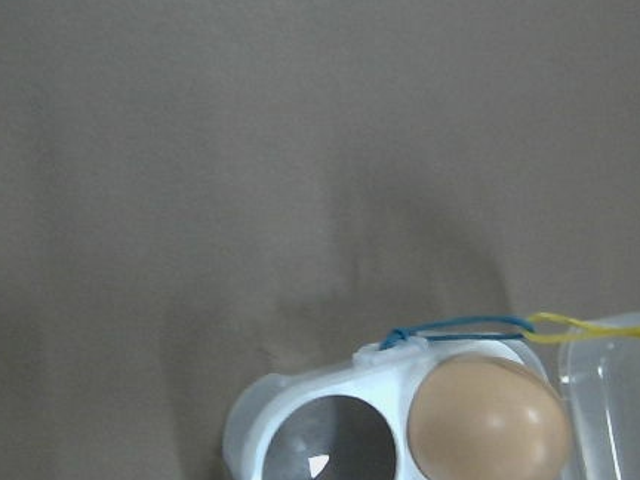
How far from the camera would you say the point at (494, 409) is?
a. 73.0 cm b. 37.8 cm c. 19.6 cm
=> c
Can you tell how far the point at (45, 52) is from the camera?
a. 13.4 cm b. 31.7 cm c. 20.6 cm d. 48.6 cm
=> c
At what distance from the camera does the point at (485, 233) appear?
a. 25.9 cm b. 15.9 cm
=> a
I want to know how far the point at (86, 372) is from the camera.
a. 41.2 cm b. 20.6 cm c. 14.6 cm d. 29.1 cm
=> b
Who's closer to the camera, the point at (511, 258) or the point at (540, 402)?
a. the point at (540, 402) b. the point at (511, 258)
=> a
